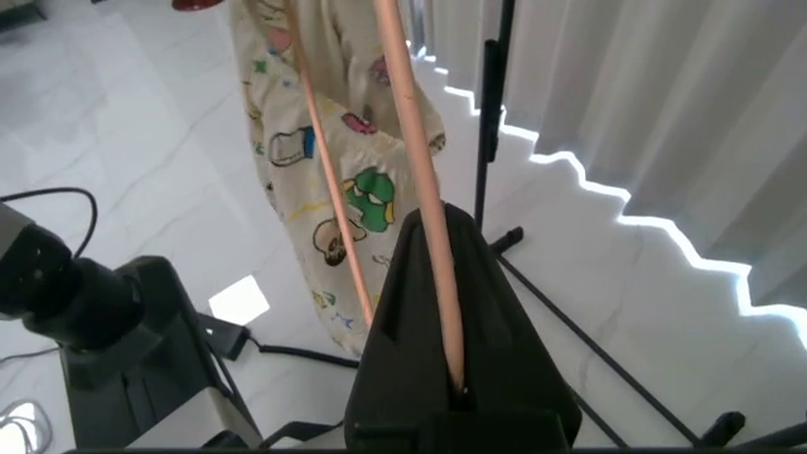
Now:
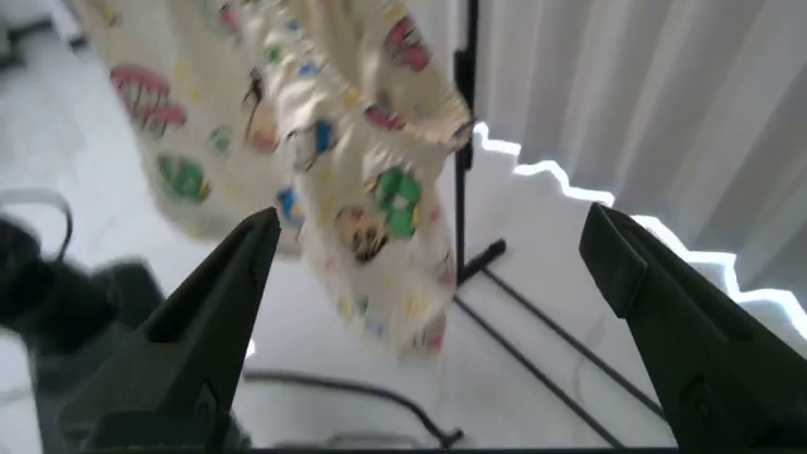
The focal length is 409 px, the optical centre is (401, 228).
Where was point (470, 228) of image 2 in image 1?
[489, 214]
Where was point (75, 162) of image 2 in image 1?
[95, 122]
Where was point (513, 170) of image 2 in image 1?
[530, 158]
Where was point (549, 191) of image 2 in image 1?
[565, 182]
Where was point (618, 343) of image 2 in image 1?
[629, 339]
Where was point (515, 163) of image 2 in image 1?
[532, 150]
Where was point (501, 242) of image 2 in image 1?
[518, 230]
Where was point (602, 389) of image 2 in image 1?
[606, 385]
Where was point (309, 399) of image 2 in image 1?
[320, 375]
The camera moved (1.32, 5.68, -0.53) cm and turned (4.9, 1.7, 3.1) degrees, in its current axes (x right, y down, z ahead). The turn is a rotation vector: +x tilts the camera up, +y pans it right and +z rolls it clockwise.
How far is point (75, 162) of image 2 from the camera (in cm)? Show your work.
Same point in image 1: (95, 122)
Lens distortion: small
Corrected for the turn = (95, 122) rotated by (-4.9, -1.7, -3.1) degrees = (77, 174)
Parallax in y = 174 - 162 = 12 px
Pixels from centre = 174 - 228 = -54 px
Depth = (focal length * move down - pixels from centre * move ahead) / parallax = (409 * 5.68 - (-54) * (-0.53)) / 12 = (2323.12 - 28.62) / 12 = 2294.5 / 12 = 191.2 cm
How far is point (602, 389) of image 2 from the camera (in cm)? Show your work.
Same point in image 1: (606, 385)
Lens distortion: small
Corrected for the turn = (606, 385) rotated by (-4.9, -1.7, -3.1) degrees = (607, 412)
Parallax in y = 412 - 389 = 23 px
Pixels from centre = 412 - 228 = 184 px
Depth = (focal length * move down - pixels from centre * move ahead) / parallax = (409 * 5.68 - 184 * (-0.53)) / 23 = (2323.12 - (-97.52)) / 23 = 2420.64 / 23 = 105.2 cm
